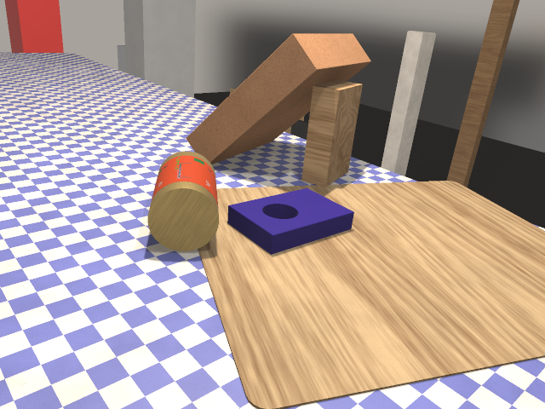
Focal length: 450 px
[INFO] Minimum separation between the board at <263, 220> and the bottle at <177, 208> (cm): 1.2
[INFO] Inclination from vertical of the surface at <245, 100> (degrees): 0
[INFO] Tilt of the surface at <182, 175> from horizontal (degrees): 5
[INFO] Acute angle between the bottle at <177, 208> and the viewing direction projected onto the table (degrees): 10
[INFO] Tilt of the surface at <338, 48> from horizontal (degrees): 45
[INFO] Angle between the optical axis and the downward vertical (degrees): 66
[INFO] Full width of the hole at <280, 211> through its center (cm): 3.5
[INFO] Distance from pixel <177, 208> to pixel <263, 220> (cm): 8.1
